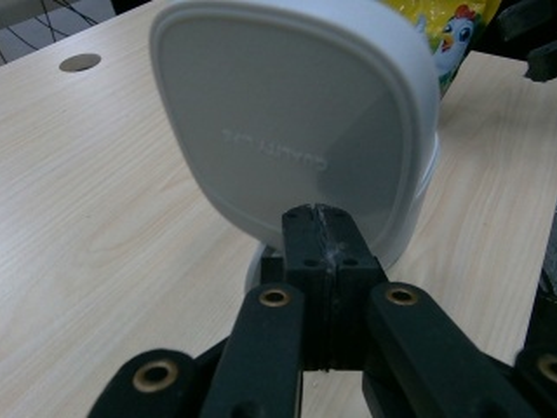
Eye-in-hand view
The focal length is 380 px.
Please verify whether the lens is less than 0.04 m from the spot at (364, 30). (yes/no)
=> No
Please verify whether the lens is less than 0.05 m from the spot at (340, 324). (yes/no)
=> No
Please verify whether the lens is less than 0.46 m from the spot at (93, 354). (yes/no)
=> Yes
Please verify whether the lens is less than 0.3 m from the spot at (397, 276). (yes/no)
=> Yes
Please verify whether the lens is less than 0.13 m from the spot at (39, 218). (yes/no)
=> No
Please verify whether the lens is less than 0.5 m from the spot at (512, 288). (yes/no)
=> Yes
